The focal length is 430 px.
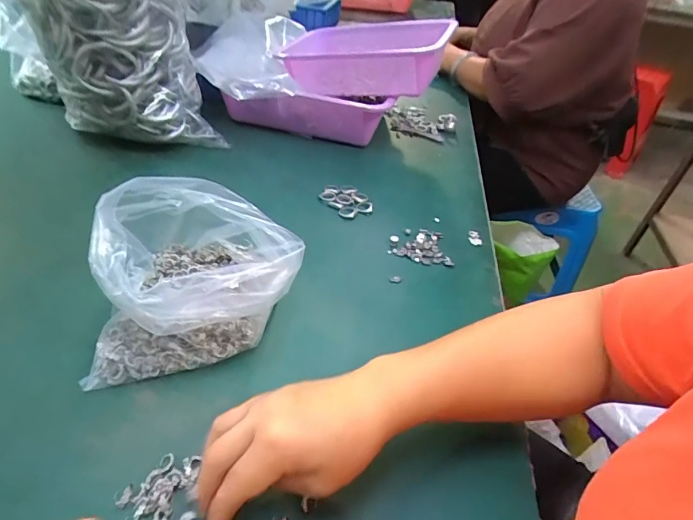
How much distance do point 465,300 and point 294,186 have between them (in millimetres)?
300

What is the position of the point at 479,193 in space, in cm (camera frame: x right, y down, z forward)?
(19.1, -9.6, 61.3)

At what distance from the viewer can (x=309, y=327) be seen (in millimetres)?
418

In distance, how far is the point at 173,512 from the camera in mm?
279

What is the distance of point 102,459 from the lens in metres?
0.30

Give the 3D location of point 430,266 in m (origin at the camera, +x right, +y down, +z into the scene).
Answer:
(0.097, 0.008, 0.493)

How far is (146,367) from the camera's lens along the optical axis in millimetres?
354

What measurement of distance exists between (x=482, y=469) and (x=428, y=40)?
0.70 metres

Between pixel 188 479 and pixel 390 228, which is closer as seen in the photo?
pixel 188 479

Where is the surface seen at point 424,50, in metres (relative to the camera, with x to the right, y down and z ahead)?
(0.103, -0.276, 0.563)

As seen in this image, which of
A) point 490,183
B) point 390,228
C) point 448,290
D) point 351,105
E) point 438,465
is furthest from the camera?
point 490,183

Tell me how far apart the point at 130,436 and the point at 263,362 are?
11.2 cm

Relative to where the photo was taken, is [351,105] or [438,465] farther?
[351,105]

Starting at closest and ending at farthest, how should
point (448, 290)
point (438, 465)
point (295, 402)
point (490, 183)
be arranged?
point (295, 402) < point (438, 465) < point (448, 290) < point (490, 183)

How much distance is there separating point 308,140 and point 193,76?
0.19 meters

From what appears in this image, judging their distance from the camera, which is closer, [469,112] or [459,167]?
[459,167]

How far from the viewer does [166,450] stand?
0.31 meters

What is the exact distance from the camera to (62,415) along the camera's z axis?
0.33 metres

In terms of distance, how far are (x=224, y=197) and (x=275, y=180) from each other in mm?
262

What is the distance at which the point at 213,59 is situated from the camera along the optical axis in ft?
2.31

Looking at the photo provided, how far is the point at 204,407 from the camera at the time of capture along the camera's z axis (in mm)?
337

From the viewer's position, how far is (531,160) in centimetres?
86.0

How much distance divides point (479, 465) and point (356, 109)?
19.02 inches
